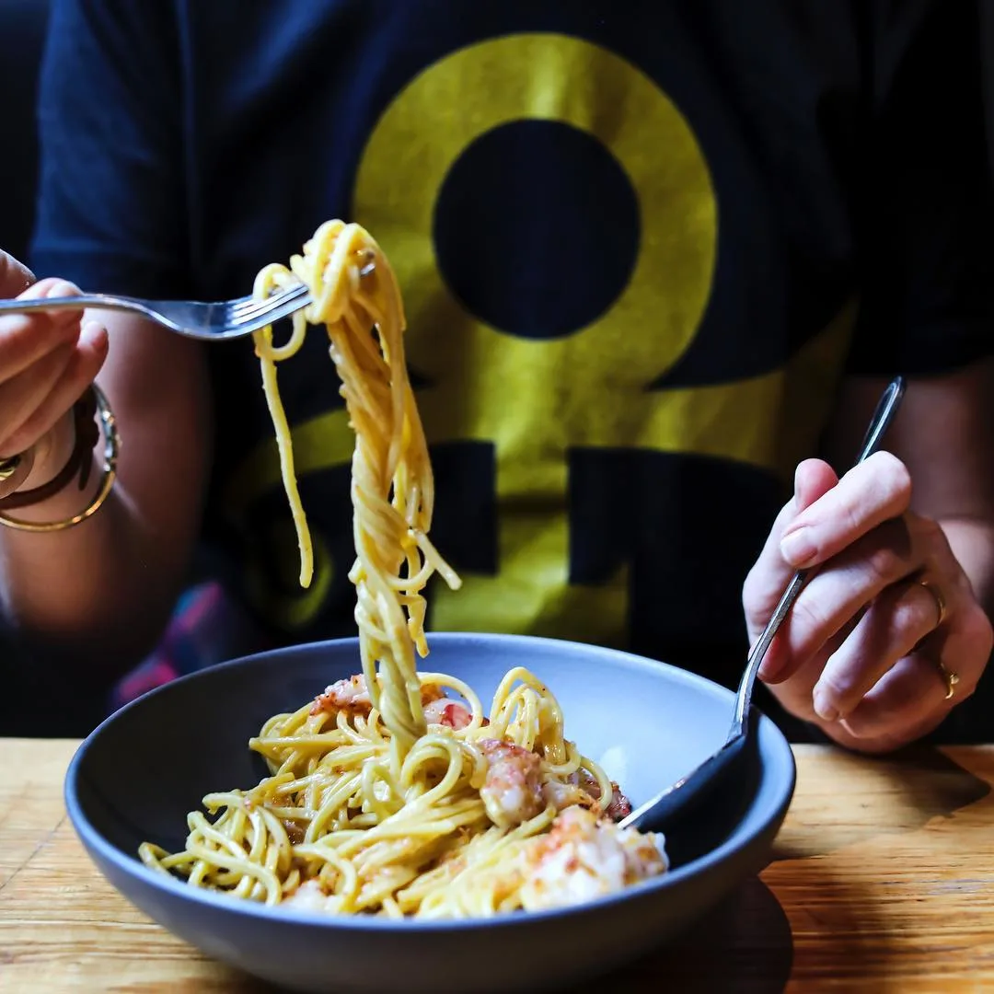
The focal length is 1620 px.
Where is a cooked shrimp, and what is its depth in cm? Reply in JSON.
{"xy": [586, 861], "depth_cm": 49.3}
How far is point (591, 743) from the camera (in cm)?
62.4
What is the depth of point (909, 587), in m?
0.624
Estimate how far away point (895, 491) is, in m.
0.597
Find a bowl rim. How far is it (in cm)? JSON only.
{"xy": [421, 926], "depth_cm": 44.7}
